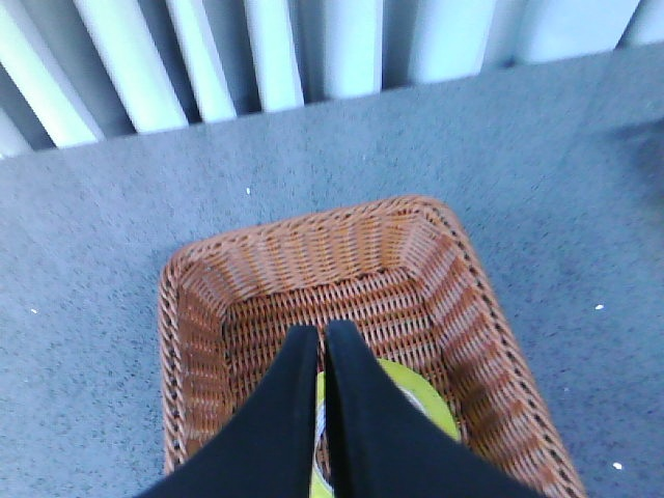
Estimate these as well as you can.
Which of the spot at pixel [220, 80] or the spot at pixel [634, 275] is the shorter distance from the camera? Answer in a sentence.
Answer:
The spot at pixel [634, 275] is closer.
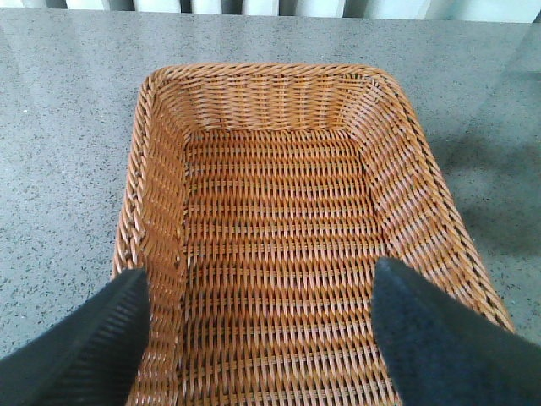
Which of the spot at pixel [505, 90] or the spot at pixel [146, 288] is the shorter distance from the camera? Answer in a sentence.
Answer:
The spot at pixel [146, 288] is closer.
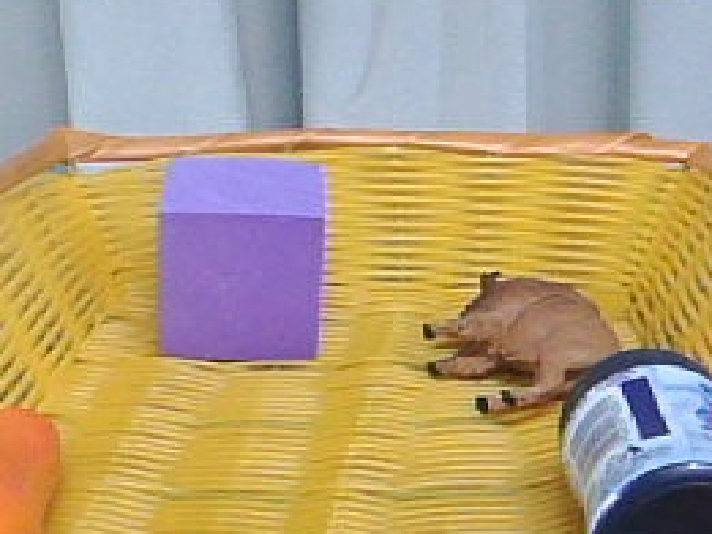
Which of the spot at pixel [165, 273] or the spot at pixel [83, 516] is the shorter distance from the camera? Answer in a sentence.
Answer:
The spot at pixel [83, 516] is closer.
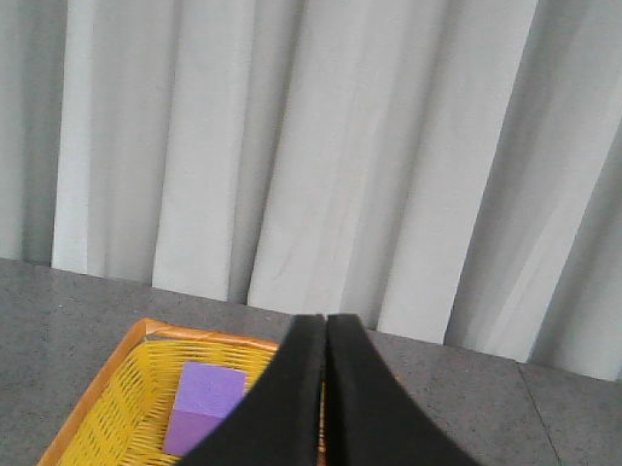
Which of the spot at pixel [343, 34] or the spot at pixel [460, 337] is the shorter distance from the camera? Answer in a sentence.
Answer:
The spot at pixel [343, 34] is closer.
